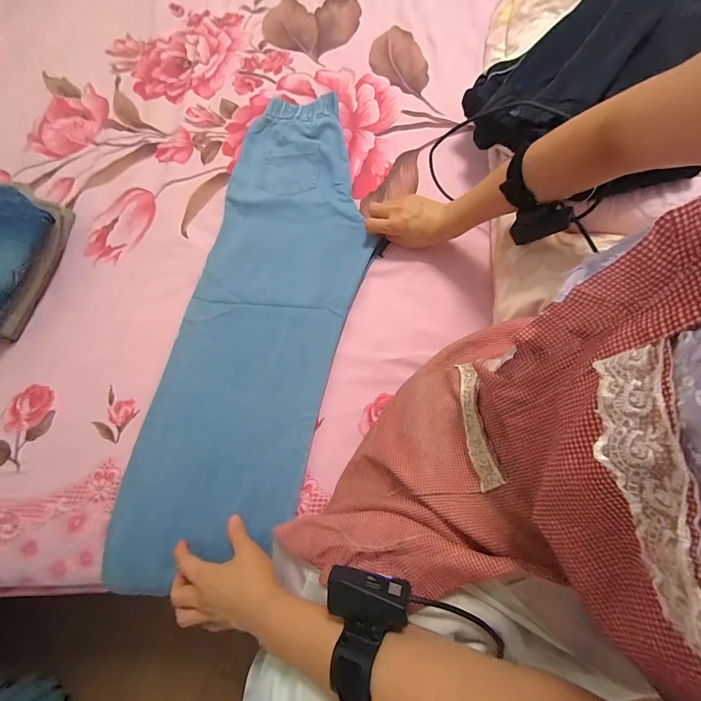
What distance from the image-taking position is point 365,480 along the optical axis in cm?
40.8

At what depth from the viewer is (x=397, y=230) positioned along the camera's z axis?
53.6 cm

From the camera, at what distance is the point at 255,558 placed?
384 mm

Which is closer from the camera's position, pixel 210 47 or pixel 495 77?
pixel 495 77

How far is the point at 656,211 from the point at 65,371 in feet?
2.902

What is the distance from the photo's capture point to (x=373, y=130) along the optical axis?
2.264 ft

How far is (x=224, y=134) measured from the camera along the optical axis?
716 millimetres

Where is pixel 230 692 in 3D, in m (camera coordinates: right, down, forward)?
(-0.308, 0.879, 0.863)

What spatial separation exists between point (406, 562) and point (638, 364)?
25.2cm

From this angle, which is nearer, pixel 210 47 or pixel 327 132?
pixel 327 132

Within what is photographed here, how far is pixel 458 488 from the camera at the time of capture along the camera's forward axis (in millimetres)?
338

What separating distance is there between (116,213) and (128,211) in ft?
0.077

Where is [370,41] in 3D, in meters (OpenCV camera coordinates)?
(0.047, -0.729, 0.791)

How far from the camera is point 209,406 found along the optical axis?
49.3cm

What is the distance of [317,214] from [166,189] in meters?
0.318

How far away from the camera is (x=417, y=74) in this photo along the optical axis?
75.0 cm

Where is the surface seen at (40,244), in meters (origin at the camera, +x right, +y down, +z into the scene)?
(-0.544, -0.187, 0.589)

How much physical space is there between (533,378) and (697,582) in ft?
0.465

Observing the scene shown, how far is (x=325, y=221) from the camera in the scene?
0.608m

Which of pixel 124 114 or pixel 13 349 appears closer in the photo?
pixel 13 349

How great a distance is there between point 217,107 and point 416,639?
96.7 cm

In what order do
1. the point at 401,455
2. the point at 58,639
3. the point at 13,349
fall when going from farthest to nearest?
the point at 58,639 > the point at 13,349 > the point at 401,455

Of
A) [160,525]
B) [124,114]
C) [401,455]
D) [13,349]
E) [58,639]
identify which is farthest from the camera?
[58,639]
